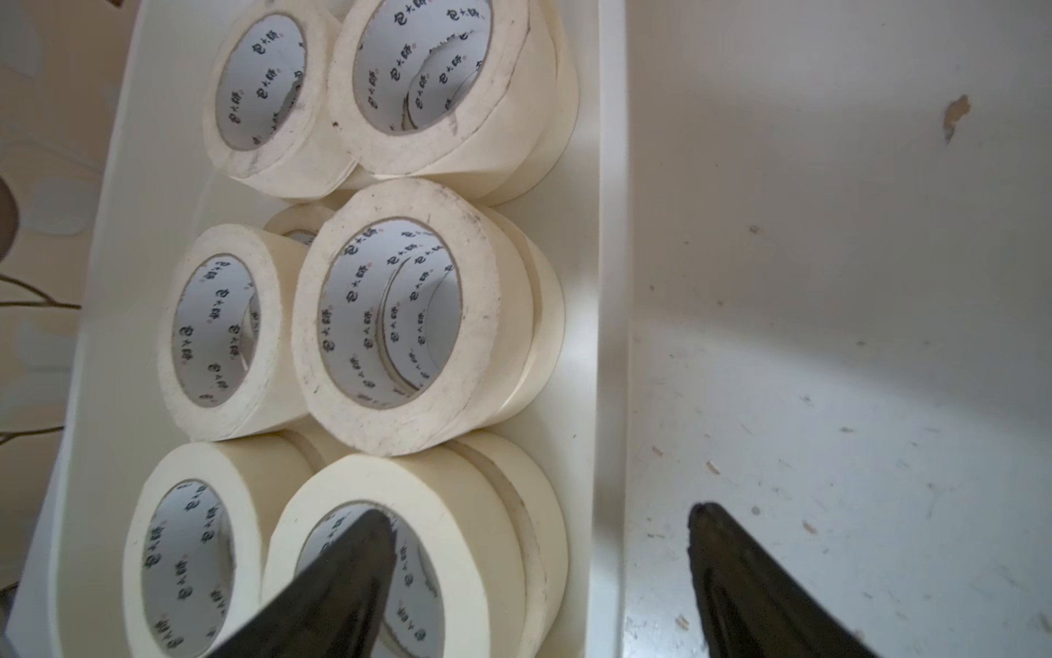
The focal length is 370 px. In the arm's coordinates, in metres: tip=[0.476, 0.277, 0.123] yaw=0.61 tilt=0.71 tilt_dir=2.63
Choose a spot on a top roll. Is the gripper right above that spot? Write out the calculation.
Top roll: pixel (444, 69)
Going straight down, the gripper lands at: (603, 460)
Error right in the picture ≈ -0.074 m
Error up in the picture ≈ 0.194 m
Picture right, in the arm's axes = (cos(yaw), sin(yaw)) = (cos(0.61), sin(0.61)) = (0.820, 0.573)
Picture up, in the arm's axes = (-sin(yaw), cos(yaw)) = (-0.573, 0.820)
Move = error right × picture right + error up × picture up = -0.074 × (0.820, 0.573) + 0.194 × (-0.573, 0.820) = (-0.172, 0.117) m
New position = tip + move = (0.476, 0.277) + (-0.172, 0.117) = (0.304, 0.394) m
Length of the move = √((-0.172)² + 0.117²) = 0.208 m
Lined up (within 0.02 m)? 0.208 ≥ 0.02, so no
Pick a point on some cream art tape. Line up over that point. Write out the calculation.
Cream art tape: pixel (217, 489)
Going straight down, the gripper lands at: (603, 460)
Error right in the picture ≈ -0.181 m
Error up in the picture ≈ -0.013 m
Picture right, in the arm's axes = (cos(yaw), sin(yaw)) = (cos(0.61), sin(0.61)) = (0.820, 0.573)
Picture up, in the arm's axes = (-sin(yaw), cos(yaw)) = (-0.573, 0.820)
Move = error right × picture right + error up × picture up = -0.181 × (0.820, 0.573) + (-0.013) × (-0.573, 0.820) = (-0.141, -0.114) m
New position = tip + move = (0.476, 0.277) + (-0.141, -0.114) = (0.335, 0.163) m
Length of the move = √((-0.141)² + (-0.114)²) = 0.181 m
Lined up already (within 0.02 m)? 0.181 ≥ 0.02, so no
